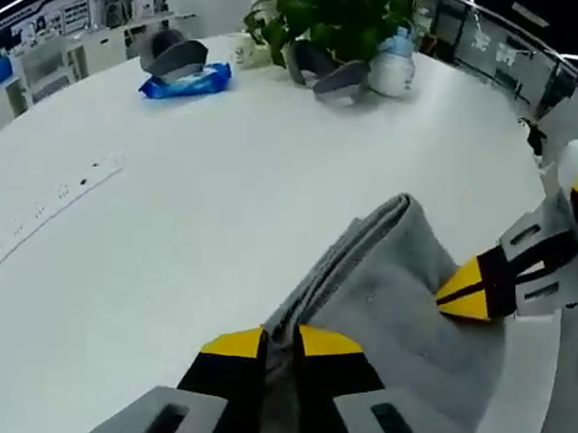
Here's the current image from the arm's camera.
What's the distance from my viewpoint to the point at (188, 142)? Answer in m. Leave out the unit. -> 0.310
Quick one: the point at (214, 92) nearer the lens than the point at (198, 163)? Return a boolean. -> False
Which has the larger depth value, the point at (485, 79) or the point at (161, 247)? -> point at (485, 79)
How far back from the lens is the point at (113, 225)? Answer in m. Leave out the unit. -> 0.215
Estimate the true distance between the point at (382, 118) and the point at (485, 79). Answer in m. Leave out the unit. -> 6.667
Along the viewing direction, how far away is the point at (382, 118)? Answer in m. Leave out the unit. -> 0.410
